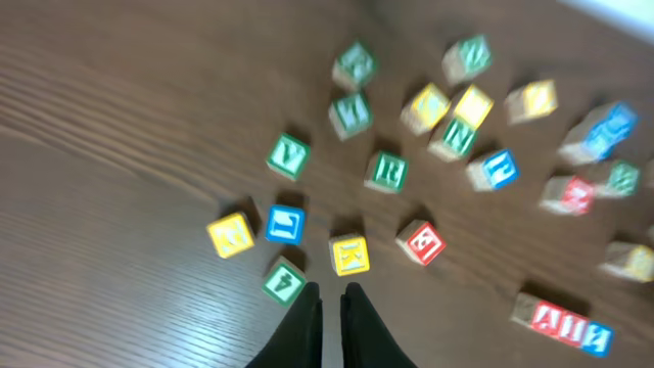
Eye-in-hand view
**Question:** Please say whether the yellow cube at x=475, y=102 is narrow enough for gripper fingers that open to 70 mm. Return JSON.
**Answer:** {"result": true}

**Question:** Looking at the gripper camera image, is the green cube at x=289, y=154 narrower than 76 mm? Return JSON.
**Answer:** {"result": true}

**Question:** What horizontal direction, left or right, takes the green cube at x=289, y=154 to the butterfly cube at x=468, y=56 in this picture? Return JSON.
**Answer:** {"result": "right"}

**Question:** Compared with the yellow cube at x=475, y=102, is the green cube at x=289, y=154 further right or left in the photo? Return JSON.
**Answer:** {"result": "left"}

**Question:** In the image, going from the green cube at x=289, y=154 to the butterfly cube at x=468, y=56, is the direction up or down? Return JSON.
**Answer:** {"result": "up"}

